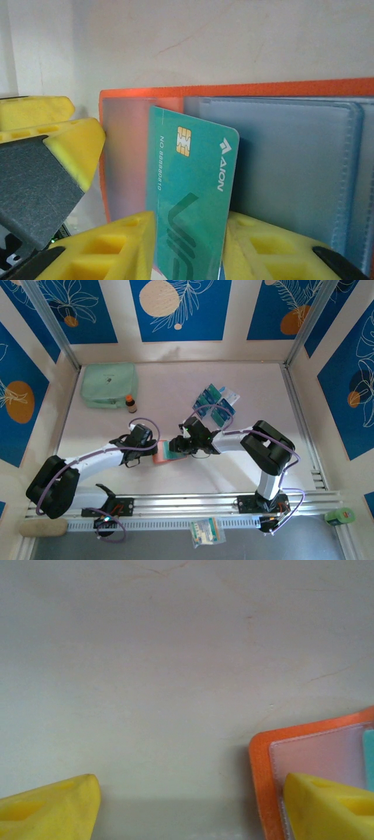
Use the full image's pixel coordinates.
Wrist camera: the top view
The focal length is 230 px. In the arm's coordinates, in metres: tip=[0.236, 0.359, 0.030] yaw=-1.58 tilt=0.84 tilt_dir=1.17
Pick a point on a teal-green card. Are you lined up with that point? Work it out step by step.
Teal-green card: pixel (193, 193)
Where the gripper would land if lowered straight down: (189, 221)
Offset right in the picture: about 0.001 m
Offset up in the picture: about 0.013 m
Picture right, in the arm's axes = (cos(yaw), sin(yaw)) = (cos(-1.58), sin(-1.58)) = (-0.009, -1.000)
Picture up, in the arm's axes = (-sin(yaw), cos(yaw)) = (1.000, -0.009)
Move = offset right * picture right + offset up * picture up = 0.001 * (-0.009, -1.000) + 0.013 * (1.000, -0.009) = (0.013, -0.001) m
Target = tip + move = (0.236, 0.359) + (0.013, -0.001) = (0.249, 0.358) m
Distance to move = sqrt(0.013^2 + (-0.001)^2) = 0.013 m
Lined up (within 0.02 m)? 0.013 < 0.02, so yes
